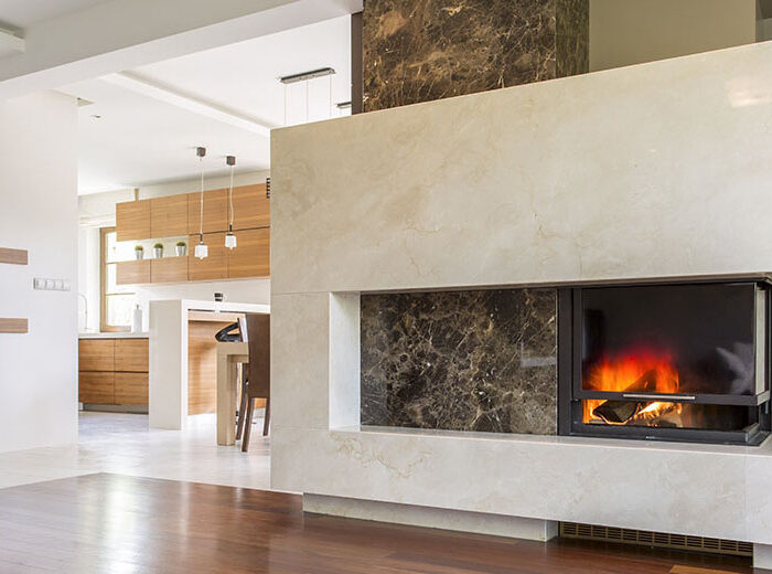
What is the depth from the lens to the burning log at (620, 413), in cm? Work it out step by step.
Edges: (592, 411), (637, 413)
True size across the view ≈ 16.8 cm
Apparent size = √((637 - 592)² + (413 - 411)²) = 45 px
Focal length ≈ 800 px
Depth = focal length · true size / apparent size = 800 · 16.8 / 45 = 298.7 cm
